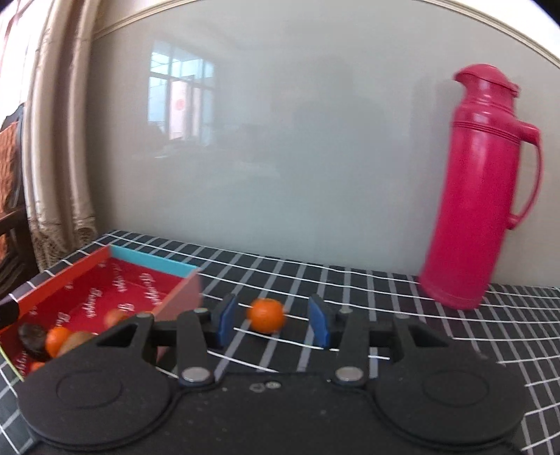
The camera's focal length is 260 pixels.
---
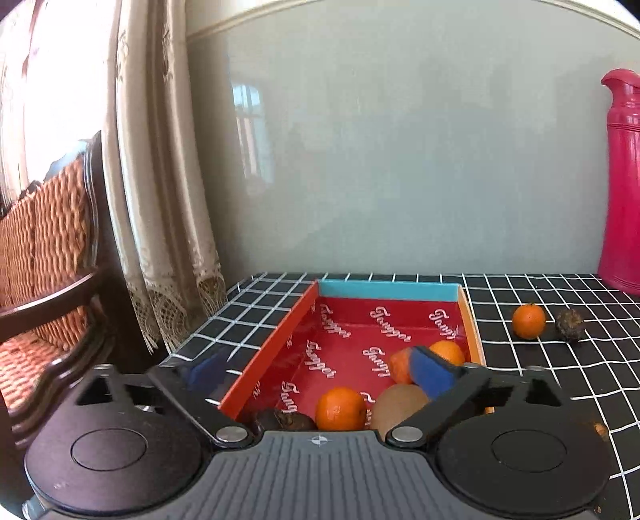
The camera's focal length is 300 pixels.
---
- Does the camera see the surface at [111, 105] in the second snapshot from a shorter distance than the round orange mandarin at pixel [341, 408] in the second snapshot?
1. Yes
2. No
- 2
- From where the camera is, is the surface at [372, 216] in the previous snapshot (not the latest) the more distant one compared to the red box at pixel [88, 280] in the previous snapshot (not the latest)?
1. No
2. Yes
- 2
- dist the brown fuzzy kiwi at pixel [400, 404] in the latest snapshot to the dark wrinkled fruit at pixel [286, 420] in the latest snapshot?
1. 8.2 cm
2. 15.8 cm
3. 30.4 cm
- 1
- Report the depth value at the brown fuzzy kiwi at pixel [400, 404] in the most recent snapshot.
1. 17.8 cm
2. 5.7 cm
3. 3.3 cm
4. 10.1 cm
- 1
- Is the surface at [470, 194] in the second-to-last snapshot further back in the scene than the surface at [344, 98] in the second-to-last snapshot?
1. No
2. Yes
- 1
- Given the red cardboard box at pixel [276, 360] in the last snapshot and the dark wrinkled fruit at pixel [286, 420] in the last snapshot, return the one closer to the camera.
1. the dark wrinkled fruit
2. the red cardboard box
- 1
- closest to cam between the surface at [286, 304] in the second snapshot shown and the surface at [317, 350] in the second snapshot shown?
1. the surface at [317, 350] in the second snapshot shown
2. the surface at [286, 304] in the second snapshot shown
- 1
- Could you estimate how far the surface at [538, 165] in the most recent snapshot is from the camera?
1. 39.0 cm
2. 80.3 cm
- 1
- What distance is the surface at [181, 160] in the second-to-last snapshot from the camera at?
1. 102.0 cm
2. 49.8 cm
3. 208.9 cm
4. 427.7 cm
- 2
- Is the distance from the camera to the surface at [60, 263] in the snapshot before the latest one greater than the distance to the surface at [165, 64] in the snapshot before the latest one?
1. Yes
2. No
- 2
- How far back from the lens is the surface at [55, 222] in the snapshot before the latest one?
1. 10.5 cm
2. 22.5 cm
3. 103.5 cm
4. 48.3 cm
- 4
